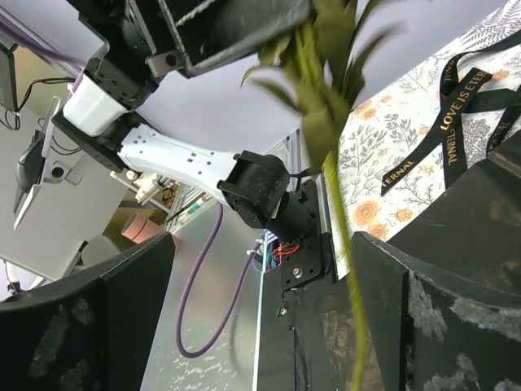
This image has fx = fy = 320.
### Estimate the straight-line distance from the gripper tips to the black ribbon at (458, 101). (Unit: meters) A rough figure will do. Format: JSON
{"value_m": 0.37}

